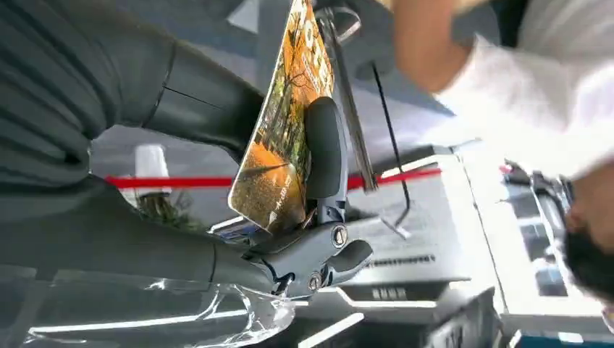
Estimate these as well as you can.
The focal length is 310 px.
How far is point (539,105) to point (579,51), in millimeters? about 125 mm
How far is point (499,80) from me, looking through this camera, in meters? about 0.471 m
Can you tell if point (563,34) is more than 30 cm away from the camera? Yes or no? yes
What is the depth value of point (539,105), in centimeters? about 48.4 cm
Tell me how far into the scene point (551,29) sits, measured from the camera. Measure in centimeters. about 55.2 cm
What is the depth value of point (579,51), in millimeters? about 506 mm
